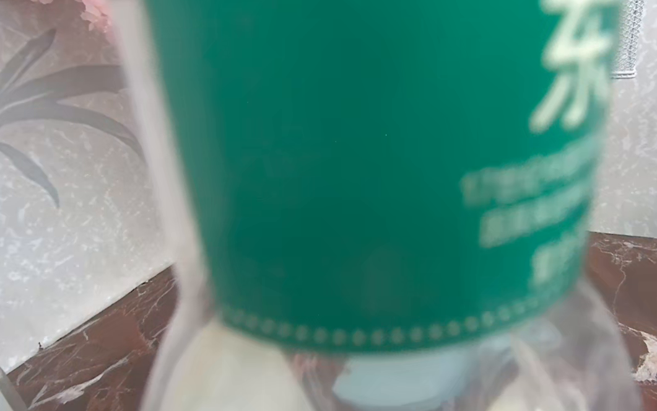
What's the camera's distance to the surface at column 23, row 117? (Unit: mm)

approx. 554 millimetres

Where along the depth axis is the surface at column 25, row 94, counting from the camera? (Unit: mm)

approx. 554 millimetres

Looking at this photo, what's the depth of the surface at column 122, row 359? (Unit: mm)

approx. 496 millimetres

Estimate the distance from the camera to the surface at column 36, row 408. (Unit: mm)

approx. 458 millimetres

For this image, determine the depth of the surface at column 12, row 187. (Unit: mm)

approx. 551 millimetres

Is it the surface at column 148, row 195 or the surface at column 16, row 398 that's farther from the camera?

the surface at column 148, row 195

What is the Euclidean distance between the surface at column 23, row 117 and the surface at column 148, row 195? (Unit: mm)

approx. 176 millimetres

